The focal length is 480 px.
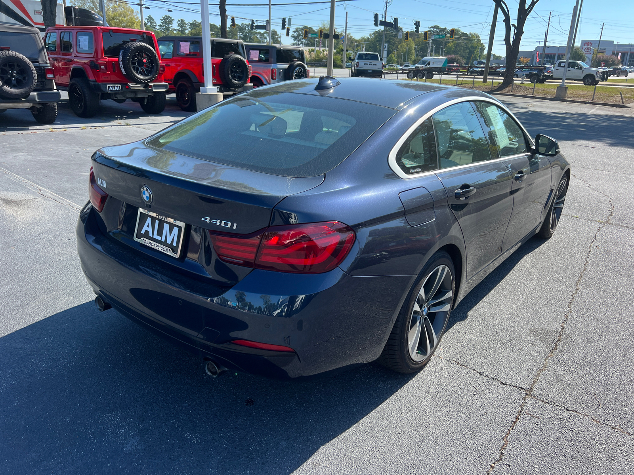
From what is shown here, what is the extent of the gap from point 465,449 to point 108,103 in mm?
16348

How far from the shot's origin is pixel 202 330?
2.12 metres

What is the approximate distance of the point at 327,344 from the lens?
2.13 m

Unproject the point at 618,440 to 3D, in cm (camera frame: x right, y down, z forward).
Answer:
(148, 100, 238)

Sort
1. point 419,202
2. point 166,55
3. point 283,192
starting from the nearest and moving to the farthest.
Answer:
point 283,192 < point 419,202 < point 166,55

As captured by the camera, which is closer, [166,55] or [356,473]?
[356,473]

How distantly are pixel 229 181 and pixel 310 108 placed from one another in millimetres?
981

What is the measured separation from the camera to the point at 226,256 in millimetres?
2059

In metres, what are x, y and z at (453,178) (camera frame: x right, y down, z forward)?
(0.79, -0.34, 2.79)

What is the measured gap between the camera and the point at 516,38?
29.3m

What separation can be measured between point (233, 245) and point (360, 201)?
0.59 meters

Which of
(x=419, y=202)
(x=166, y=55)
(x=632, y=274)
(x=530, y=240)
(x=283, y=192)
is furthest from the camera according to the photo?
(x=166, y=55)

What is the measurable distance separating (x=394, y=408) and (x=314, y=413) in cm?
42

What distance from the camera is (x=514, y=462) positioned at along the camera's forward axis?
222cm

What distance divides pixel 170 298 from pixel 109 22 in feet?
274

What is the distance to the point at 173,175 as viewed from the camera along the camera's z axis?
223 centimetres

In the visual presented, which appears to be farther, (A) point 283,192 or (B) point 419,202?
(B) point 419,202

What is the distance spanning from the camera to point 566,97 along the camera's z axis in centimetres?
2577

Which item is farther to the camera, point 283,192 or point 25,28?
point 25,28

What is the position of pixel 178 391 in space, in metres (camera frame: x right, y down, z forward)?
(-0.74, 0.82, 2.58)

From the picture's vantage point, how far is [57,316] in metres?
3.24

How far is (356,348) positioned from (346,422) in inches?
17.0

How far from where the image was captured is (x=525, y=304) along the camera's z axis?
3.71m
